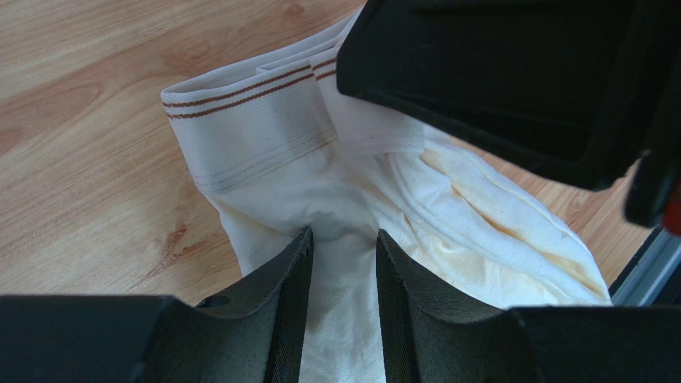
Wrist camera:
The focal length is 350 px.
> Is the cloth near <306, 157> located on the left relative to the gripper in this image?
Yes
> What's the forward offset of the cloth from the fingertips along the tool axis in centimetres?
2.4 cm
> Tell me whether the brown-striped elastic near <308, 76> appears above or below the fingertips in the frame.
Above
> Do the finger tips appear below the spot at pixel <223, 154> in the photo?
Yes
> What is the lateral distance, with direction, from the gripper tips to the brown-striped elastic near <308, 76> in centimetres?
1.5 cm to the left
